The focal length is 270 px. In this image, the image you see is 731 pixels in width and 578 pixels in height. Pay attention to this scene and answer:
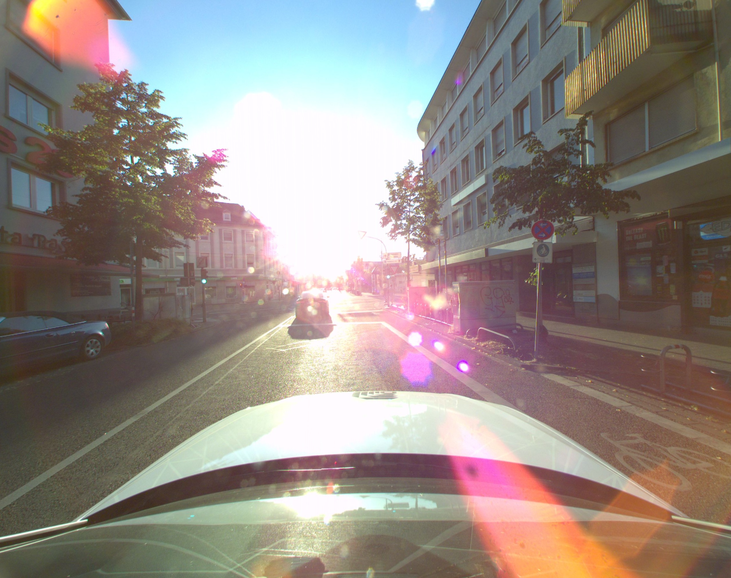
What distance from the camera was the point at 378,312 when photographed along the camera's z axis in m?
17.2

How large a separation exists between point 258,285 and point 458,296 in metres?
37.7

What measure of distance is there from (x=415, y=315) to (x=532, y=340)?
8.14 meters

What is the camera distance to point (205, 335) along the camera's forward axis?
34.2ft

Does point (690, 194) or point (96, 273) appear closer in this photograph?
point (690, 194)

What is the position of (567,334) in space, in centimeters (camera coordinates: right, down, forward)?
(548, 131, 762)

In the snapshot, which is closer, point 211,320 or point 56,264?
point 56,264

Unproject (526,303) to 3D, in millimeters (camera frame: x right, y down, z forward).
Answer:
(7596, 798, 13359)

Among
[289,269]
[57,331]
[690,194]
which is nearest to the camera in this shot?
[57,331]

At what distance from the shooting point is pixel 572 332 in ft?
26.4

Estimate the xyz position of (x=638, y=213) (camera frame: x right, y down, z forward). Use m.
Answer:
(7.90, -2.14, 8.07)

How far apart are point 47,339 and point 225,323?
8413mm

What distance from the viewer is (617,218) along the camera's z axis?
28.4 feet

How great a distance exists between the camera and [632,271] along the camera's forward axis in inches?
326

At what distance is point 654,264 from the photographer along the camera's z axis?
25.4ft

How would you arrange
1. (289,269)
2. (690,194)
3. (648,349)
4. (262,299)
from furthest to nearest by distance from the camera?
(289,269), (262,299), (690,194), (648,349)

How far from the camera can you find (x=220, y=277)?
125ft

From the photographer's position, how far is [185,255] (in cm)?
3640

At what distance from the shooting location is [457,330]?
8969 mm

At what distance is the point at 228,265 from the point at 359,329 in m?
35.4

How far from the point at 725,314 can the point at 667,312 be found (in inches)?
42.5

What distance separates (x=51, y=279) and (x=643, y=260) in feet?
67.3

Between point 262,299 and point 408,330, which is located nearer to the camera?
point 408,330
